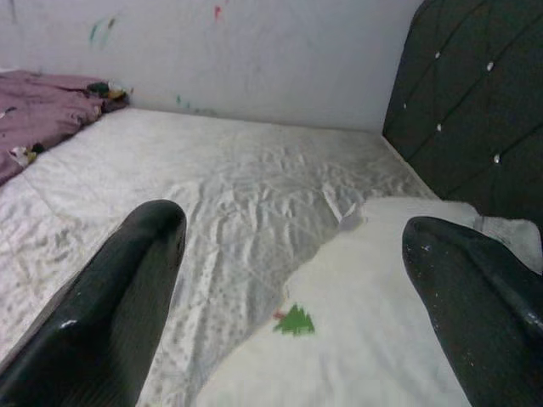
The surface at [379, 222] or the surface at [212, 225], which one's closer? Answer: surface at [379, 222]
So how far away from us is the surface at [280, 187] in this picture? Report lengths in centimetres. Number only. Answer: 94.6
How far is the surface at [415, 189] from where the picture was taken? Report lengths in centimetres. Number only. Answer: 103.0
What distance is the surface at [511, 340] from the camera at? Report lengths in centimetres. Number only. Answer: 6.1
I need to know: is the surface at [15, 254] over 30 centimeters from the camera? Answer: yes
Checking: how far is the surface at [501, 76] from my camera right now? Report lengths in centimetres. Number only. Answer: 77.6
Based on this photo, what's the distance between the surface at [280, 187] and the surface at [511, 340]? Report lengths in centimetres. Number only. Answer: 88.8
